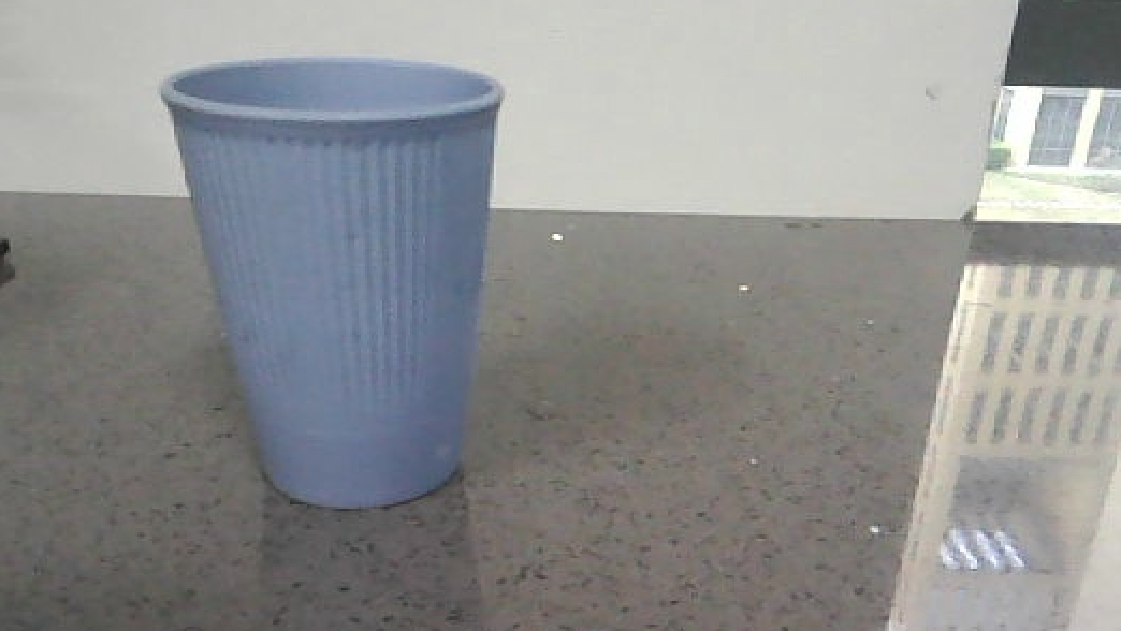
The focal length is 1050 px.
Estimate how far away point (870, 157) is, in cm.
56.4
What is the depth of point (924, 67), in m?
0.542
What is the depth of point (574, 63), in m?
0.535
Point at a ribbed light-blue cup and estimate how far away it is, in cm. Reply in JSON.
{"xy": [336, 170], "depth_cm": 23.4}
